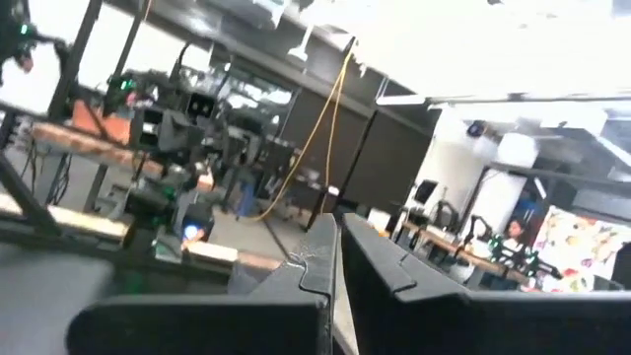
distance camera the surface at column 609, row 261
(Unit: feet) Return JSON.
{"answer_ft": 11.5}

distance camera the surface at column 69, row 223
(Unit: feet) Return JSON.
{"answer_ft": 2.0}

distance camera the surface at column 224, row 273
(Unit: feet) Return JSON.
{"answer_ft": 2.2}

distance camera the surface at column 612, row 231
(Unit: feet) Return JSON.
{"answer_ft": 11.8}

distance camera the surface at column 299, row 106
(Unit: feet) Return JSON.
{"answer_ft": 15.3}

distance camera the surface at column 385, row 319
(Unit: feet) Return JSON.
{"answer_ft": 0.2}

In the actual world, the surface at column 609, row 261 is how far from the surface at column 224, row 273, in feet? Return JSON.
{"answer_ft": 14.9}

